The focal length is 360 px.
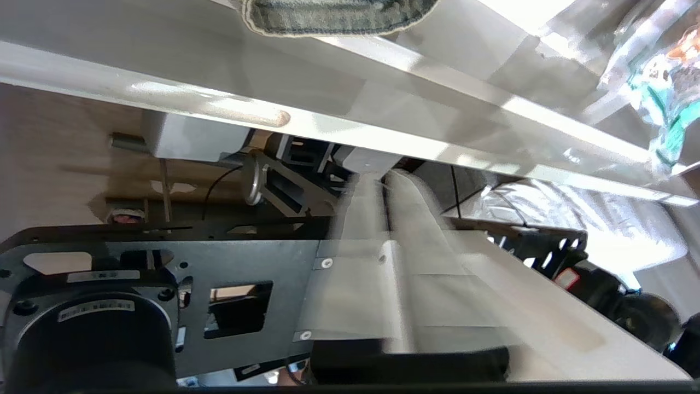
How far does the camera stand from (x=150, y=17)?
14.1cm

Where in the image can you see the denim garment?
(333, 13)

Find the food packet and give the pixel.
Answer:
[656,66]

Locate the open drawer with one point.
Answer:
(338, 132)
